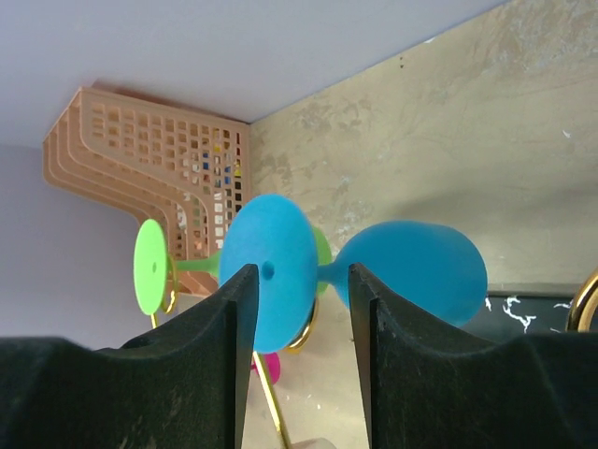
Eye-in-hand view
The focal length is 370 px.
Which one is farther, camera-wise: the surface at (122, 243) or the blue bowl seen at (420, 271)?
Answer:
the surface at (122, 243)
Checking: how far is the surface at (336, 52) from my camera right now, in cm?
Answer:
45.3 centimeters, roughly.
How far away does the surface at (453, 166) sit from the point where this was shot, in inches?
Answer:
Around 15.7 inches.
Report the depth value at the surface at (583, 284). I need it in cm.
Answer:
It's 30.6 centimeters away.
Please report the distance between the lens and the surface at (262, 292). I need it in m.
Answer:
Estimated at 0.176 meters.
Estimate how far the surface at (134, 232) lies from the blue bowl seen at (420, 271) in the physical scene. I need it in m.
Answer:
Roughly 0.826 meters in a straight line.
